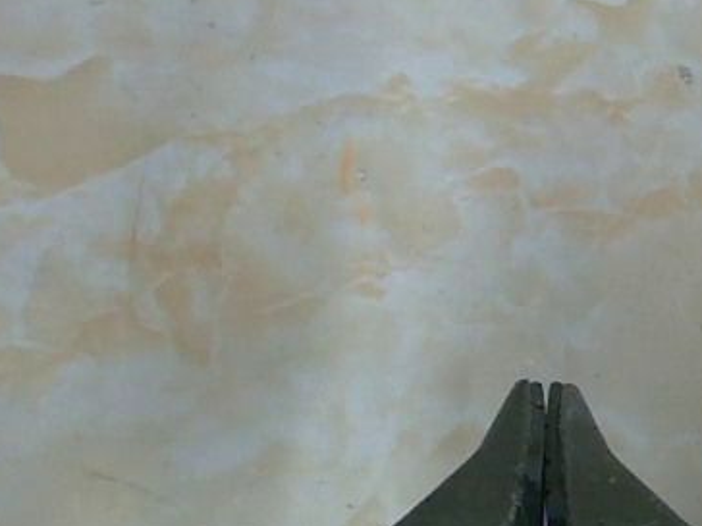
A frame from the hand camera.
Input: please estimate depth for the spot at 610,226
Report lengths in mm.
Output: around 228 mm
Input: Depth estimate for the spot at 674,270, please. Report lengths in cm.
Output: around 23.0 cm
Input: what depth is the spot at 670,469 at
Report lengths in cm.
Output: around 22.6 cm
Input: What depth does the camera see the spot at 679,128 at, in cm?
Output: around 23.3 cm
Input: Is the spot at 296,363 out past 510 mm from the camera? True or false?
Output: false
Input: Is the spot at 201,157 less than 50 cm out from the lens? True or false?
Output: true
